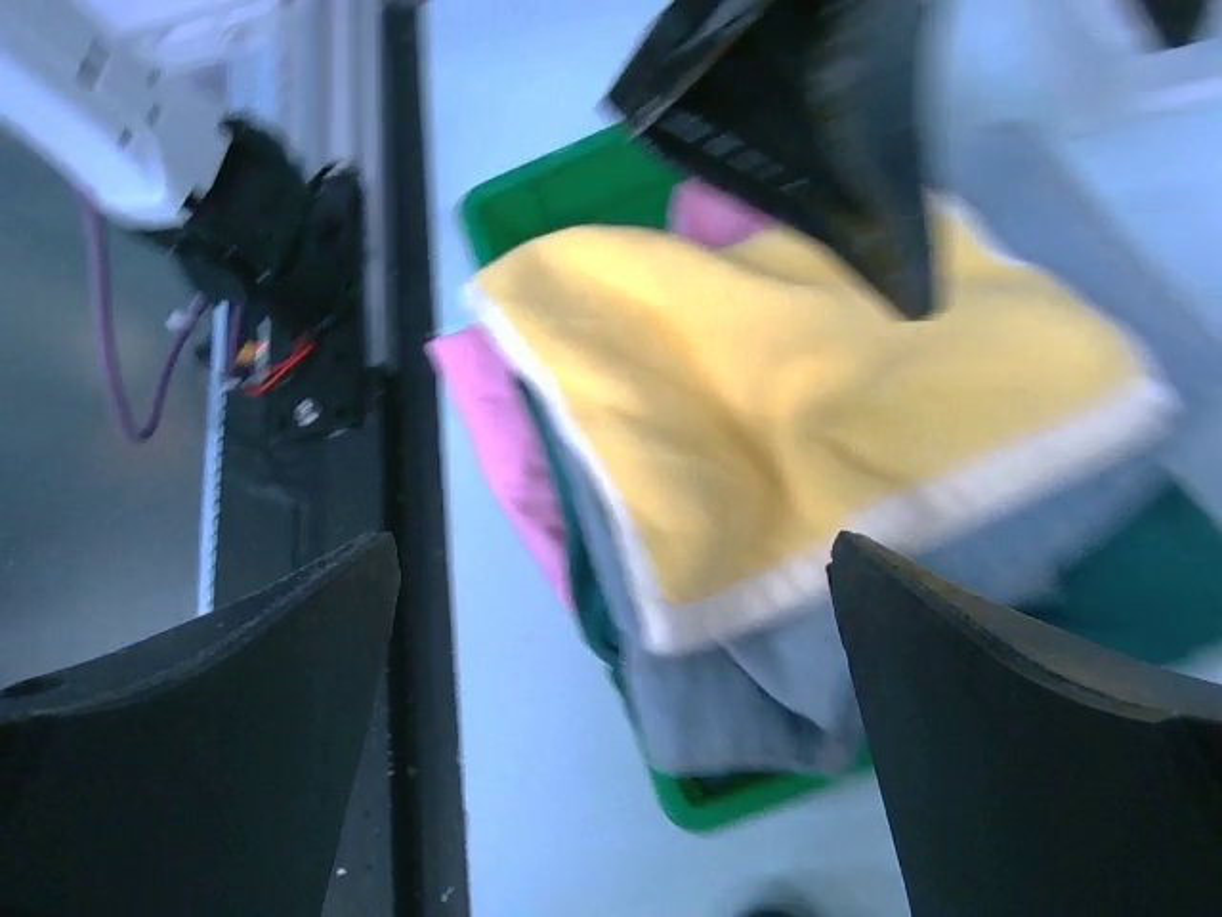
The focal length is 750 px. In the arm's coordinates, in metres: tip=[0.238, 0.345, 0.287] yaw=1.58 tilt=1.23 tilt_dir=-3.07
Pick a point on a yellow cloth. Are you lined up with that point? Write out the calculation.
Yellow cloth: pixel (753, 409)
Spot straight below the gripper: (688, 632)
Offset right in the picture ≈ 0.031 m
Offset up in the picture ≈ 0.096 m
Picture right, in the arm's axes = (cos(yaw), sin(yaw)) = (cos(1.58), sin(1.58)) = (-0.009, 1.000)
Picture up, in the arm's axes = (-sin(yaw), cos(yaw)) = (-1.000, -0.009)
Move = offset right * picture right + offset up * picture up = 0.031 * (-0.009, 1.000) + 0.096 * (-1.000, -0.009) = (-0.096, 0.030) m
Target = tip + move = (0.238, 0.345) + (-0.096, 0.030) = (0.142, 0.375) m
Length of the move = sqrt((-0.096)^2 + 0.030^2) = 0.101 m
Lined up (within 0.02 m)? 0.101 >= 0.02, so no
